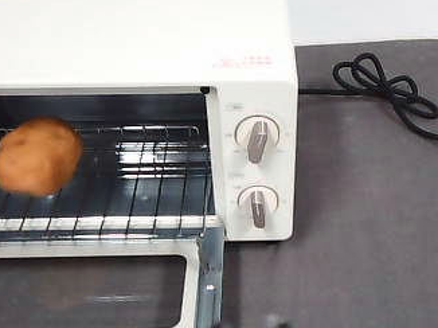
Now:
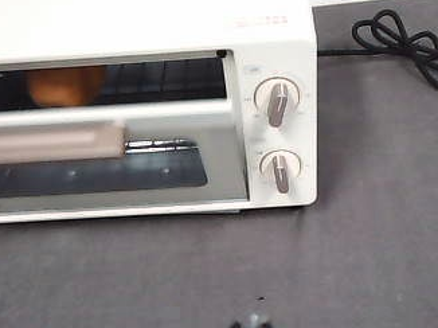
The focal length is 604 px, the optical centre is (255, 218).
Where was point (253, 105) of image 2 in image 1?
[233, 141]
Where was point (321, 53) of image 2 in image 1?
[302, 91]
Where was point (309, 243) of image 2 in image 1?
[284, 278]
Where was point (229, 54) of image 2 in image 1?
[212, 91]
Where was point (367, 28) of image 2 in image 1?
[347, 70]
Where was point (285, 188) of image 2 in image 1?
[262, 223]
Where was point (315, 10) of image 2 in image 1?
[297, 49]
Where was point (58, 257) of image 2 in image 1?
[31, 283]
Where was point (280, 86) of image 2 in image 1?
[260, 124]
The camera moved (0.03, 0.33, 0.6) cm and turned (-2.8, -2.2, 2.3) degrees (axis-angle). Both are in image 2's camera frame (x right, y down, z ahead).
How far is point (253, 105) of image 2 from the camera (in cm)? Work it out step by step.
In image 1: (233, 141)
Lens distortion: small
With the camera's turn undone = (233, 141) rotated by (2.8, 2.2, -2.3) degrees = (252, 111)
Shift in y = 111 - 105 = 6 px, too small to triangulate
Estimated depth ≈ 49.2 cm
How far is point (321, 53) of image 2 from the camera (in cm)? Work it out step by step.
In image 1: (302, 91)
Lens distortion: small
With the camera's turn undone = (302, 91) rotated by (2.8, 2.2, -2.3) degrees = (320, 57)
Shift in y = 57 - 53 = 4 px, too small to triangulate
Estimated depth ≈ 79.5 cm
